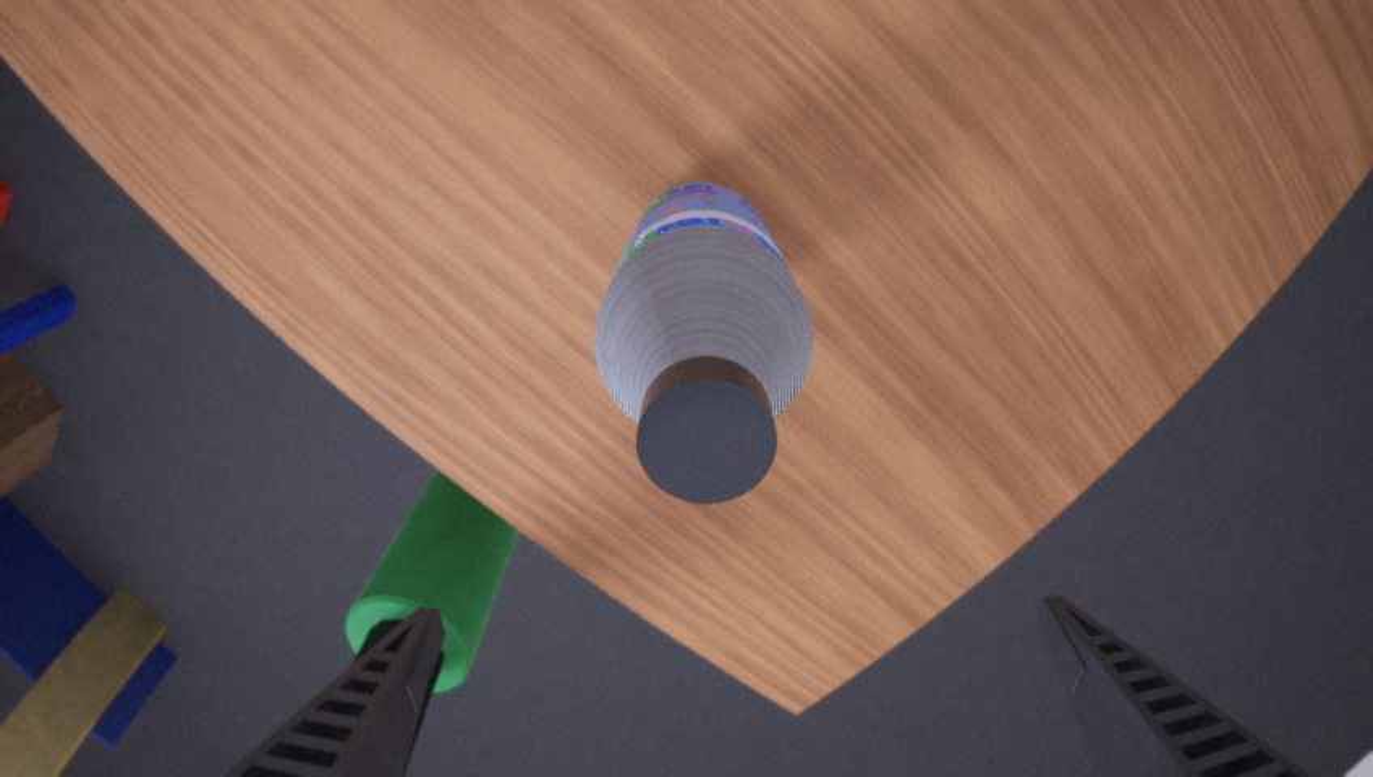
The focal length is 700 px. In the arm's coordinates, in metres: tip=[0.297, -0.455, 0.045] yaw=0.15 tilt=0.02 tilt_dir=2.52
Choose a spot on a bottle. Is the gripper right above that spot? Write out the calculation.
Bottle: at (705, 314)
Where the gripper would land: (735, 473)
Gap right in the image ~ -0.006 m
Gap up in the image ~ 0.026 m
Image right, in the arm's axes = (cos(yaw), sin(yaw)) = (cos(0.15), sin(0.15)) = (0.989, 0.149)
Image up, in the arm's axes = (-sin(yaw), cos(yaw)) = (-0.149, 0.989)
Move = gap right * image right + gap up * image up = -0.006 * (0.989, 0.149) + 0.026 * (-0.149, 0.989) = (-0.010, 0.025) m
New position = tip + move = (0.297, -0.455) + (-0.010, 0.025) = (0.287, -0.430) m
Distance to move = sqrt((-0.010)**2 + 0.025**2) = 0.027 m
Lined up (within 0.02 m)? 0.027 >= 0.02, so no
